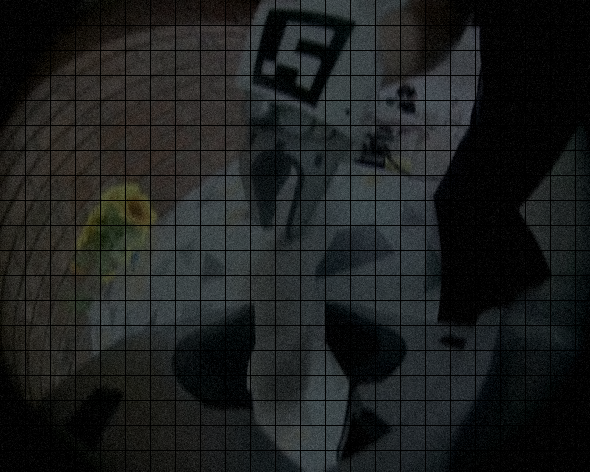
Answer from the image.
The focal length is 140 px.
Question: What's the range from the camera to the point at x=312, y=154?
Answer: 0.103 m

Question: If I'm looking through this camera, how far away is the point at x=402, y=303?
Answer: 0.118 m

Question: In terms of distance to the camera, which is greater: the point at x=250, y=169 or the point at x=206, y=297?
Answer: the point at x=206, y=297

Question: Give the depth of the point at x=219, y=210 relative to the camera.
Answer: 0.279 m

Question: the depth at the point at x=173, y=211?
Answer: 0.327 m

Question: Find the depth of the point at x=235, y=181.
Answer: 0.354 m

